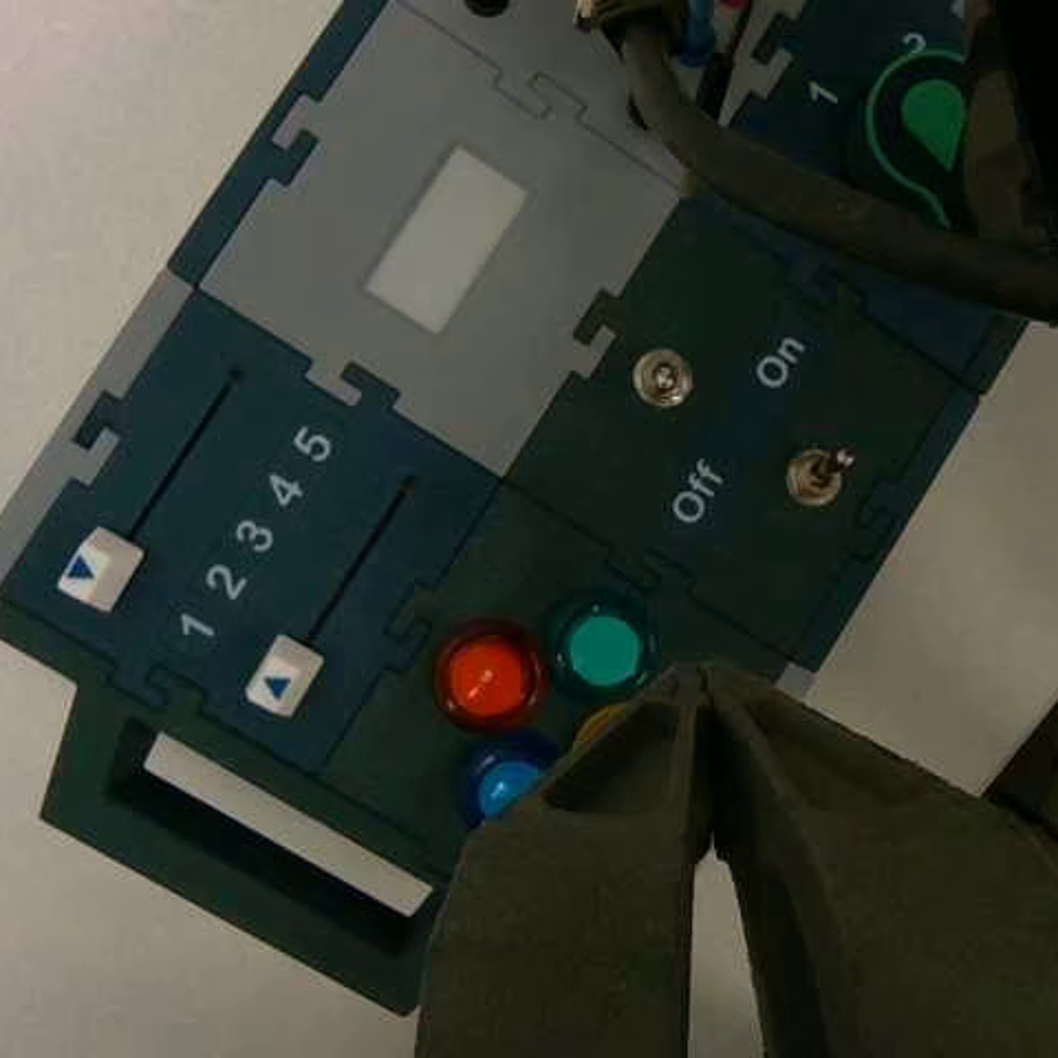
one of the coloured buttons est. width - 3.1 cm
